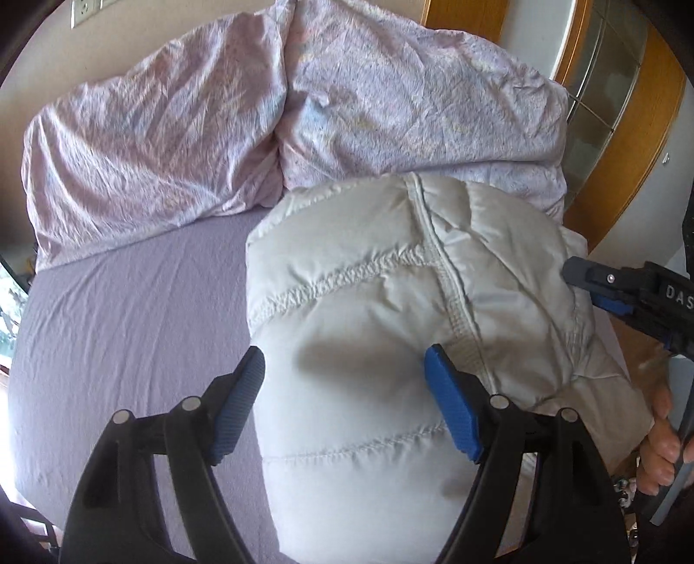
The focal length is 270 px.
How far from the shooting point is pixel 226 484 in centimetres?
18.2

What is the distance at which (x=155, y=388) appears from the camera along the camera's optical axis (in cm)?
22.0

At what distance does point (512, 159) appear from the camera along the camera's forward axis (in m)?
0.347

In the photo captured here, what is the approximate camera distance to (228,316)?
284mm

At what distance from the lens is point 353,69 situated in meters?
0.270

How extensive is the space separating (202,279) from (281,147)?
0.215 m

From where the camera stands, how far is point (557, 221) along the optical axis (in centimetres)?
43.4

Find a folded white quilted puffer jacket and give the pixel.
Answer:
(368, 312)

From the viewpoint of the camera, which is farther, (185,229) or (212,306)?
(185,229)

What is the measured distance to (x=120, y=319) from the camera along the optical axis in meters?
0.254

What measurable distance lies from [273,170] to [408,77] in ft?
0.778

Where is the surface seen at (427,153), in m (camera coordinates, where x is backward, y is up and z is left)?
(-0.340, 0.189, -0.119)

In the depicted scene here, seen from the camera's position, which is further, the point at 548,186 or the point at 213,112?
the point at 548,186

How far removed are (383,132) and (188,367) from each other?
0.385m

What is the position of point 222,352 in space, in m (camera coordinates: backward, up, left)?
(-0.259, -0.073, 0.132)

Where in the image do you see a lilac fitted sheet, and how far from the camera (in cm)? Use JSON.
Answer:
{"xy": [129, 304], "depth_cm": 26.8}

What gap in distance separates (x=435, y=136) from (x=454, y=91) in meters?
0.080

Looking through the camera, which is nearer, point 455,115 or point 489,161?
point 455,115

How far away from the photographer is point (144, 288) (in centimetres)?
28.6
